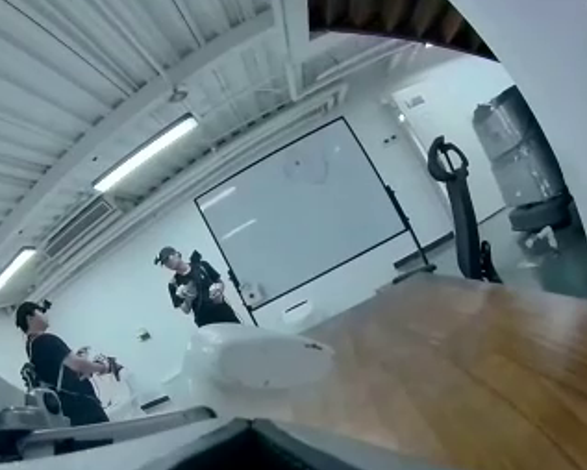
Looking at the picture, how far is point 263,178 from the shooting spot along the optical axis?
1896 mm

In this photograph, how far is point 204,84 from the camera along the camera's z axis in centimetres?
250.5

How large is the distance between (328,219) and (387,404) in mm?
1538

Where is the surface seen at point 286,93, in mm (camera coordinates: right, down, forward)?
(-59, -1767, 3387)

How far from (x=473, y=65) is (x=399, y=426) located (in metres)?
5.005

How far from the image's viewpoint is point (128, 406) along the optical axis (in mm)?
3062

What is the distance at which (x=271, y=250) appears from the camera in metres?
1.845

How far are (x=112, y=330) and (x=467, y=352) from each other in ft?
14.578

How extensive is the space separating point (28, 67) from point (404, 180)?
391.8 cm

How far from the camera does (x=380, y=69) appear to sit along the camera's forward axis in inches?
146.15

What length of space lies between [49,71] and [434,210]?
4.148 metres

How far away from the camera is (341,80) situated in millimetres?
3333

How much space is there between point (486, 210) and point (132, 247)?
4832 mm

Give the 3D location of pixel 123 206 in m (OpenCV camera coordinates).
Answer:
(-2.195, -0.434, 3.258)

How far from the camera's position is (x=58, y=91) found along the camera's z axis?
61.99 inches

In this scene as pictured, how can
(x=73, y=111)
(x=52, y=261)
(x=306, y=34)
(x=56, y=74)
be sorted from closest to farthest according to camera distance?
1. (x=56, y=74)
2. (x=73, y=111)
3. (x=306, y=34)
4. (x=52, y=261)

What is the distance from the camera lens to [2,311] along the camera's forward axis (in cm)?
299.2

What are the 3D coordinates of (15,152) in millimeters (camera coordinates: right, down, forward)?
(-2281, -806, 1678)

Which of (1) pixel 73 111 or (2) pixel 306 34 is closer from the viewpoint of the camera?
(1) pixel 73 111

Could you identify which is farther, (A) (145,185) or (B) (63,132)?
(A) (145,185)

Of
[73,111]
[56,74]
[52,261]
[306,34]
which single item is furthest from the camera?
[52,261]

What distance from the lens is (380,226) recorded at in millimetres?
1866

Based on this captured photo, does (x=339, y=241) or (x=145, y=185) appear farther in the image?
(x=145, y=185)
